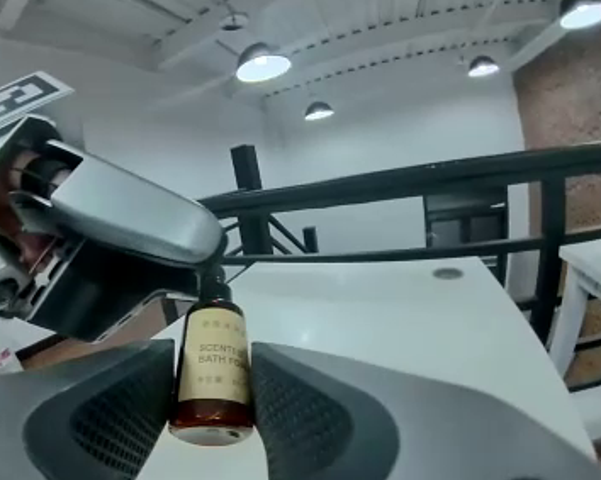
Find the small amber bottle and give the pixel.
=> (214, 375)
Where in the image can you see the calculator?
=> not in this picture
